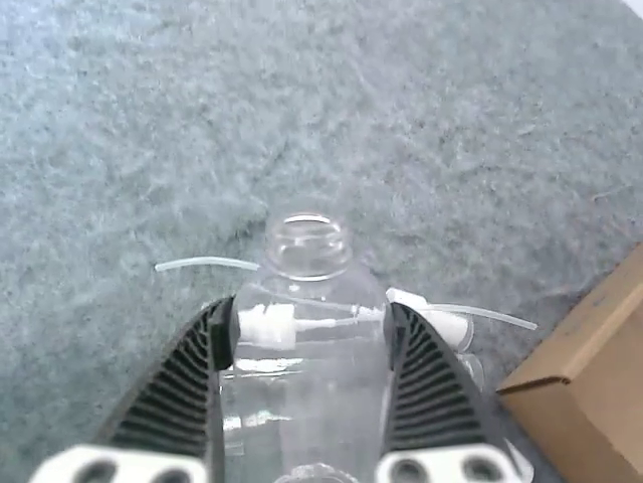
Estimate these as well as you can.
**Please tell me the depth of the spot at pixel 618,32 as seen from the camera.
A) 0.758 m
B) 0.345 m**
B)

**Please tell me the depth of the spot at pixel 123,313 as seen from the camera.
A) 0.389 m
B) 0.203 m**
B)

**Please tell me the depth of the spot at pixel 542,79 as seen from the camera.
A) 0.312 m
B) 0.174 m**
A)

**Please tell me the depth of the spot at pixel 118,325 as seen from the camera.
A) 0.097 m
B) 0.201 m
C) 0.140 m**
B)

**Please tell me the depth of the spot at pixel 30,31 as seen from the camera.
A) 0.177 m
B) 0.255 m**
B)

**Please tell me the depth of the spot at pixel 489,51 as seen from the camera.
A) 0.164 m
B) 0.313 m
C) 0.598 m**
B)

